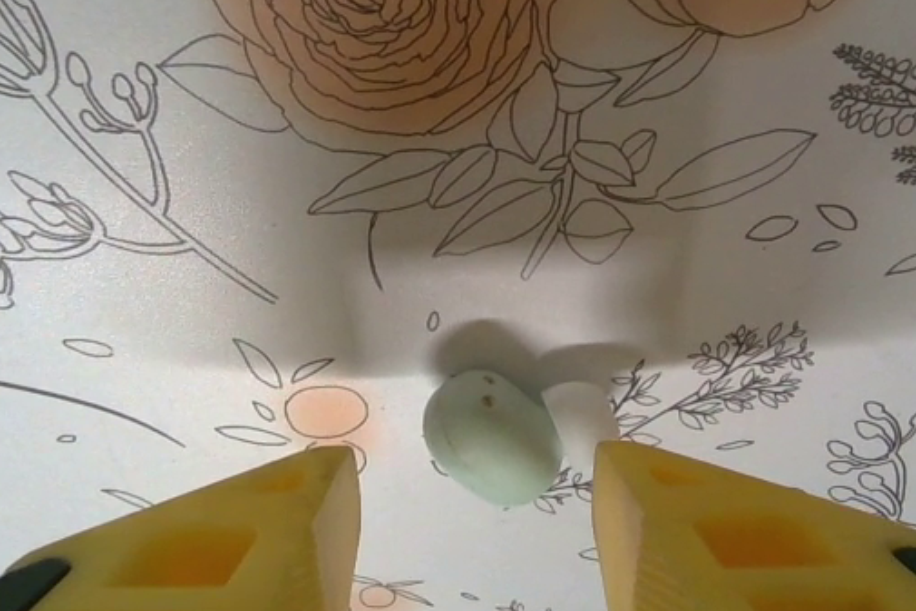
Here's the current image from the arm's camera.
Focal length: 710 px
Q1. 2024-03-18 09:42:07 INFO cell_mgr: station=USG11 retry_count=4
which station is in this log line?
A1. The station is USG11.

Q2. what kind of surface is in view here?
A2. It's a pale surface printed with line-drawn flowers and leaves.

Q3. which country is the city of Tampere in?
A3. Finland

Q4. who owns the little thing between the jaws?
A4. I can't tell who owns it from a photo.

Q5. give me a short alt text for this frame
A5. A small rounded object sits between two gripper fingers.

